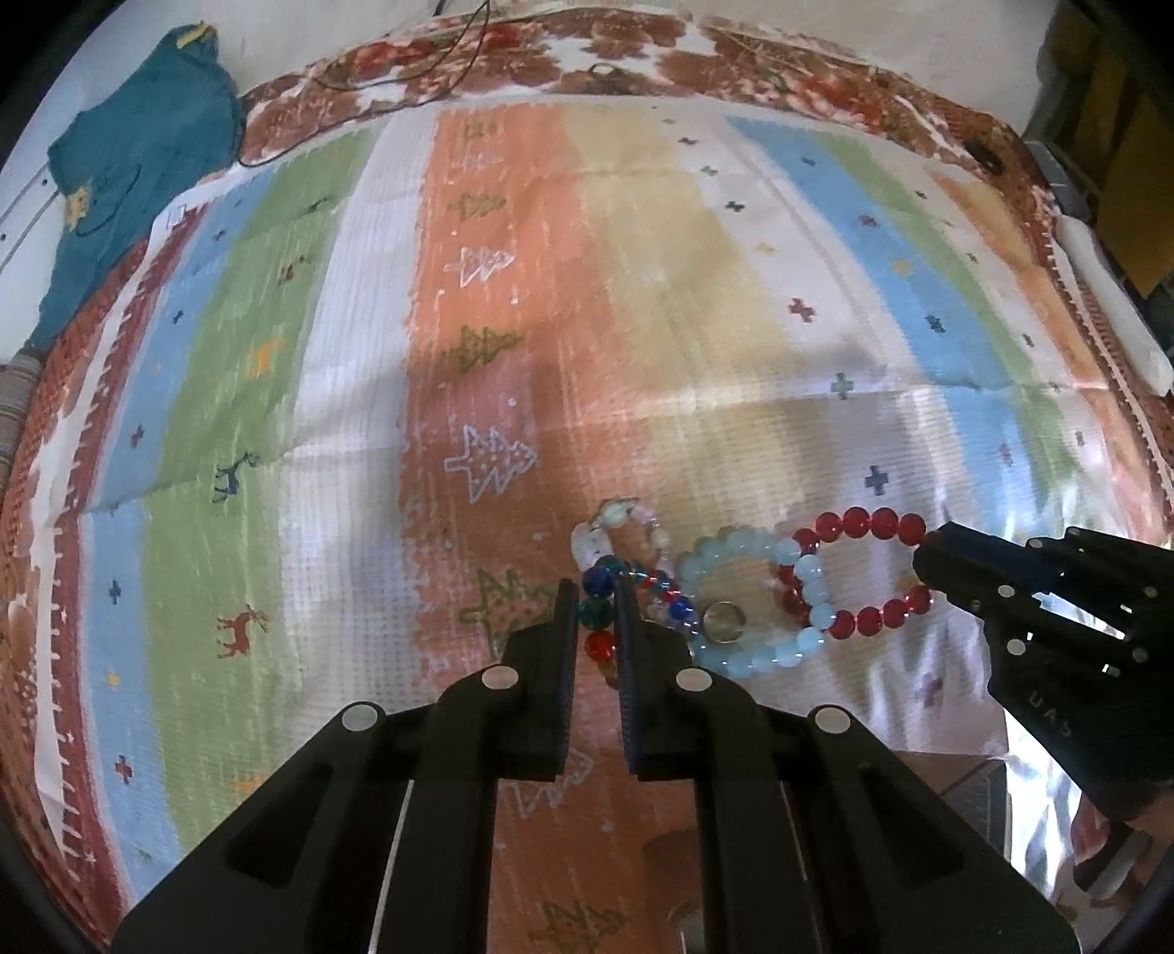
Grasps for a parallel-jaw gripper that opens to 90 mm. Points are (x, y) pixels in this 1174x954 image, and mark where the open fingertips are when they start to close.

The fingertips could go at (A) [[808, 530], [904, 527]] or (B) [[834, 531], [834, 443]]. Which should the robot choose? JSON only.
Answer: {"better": "A", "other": "finger_hits_object"}

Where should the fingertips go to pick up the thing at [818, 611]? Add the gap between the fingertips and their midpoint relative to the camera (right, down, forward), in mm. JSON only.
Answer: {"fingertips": [[840, 483], [877, 662]], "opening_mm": 84, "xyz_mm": [118, 38, 171]}

